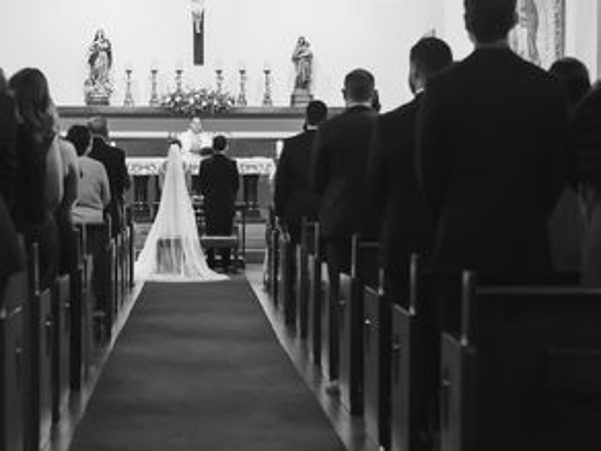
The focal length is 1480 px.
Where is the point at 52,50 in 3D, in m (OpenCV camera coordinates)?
(-3.22, -2.28, 19.04)

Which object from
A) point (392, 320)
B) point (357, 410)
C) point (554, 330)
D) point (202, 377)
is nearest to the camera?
point (554, 330)

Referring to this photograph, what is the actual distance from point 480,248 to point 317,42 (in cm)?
1568

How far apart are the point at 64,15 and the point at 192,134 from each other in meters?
3.47

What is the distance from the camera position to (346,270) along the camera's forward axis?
649 cm

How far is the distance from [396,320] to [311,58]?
1476cm

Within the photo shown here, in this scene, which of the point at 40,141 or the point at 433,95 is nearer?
the point at 433,95

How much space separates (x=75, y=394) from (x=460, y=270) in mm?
2694

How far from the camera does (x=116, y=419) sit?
5.61 metres

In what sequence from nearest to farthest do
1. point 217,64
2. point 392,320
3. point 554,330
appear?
point 554,330
point 392,320
point 217,64

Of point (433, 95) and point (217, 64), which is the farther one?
point (217, 64)

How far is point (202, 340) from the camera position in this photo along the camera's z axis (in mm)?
8114

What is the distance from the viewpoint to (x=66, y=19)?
751 inches

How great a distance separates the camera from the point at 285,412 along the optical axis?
5833mm

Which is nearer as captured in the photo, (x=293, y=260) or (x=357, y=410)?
(x=357, y=410)

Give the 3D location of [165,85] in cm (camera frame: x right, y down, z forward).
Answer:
(-176, -183, 1922)

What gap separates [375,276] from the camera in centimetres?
592

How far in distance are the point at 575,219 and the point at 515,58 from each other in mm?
816

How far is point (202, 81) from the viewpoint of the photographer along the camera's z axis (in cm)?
1927

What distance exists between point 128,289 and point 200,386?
4287mm

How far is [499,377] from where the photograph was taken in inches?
144

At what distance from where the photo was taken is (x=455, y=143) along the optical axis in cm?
388

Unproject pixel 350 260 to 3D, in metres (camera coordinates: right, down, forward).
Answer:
(0.22, 0.15, 6.42)
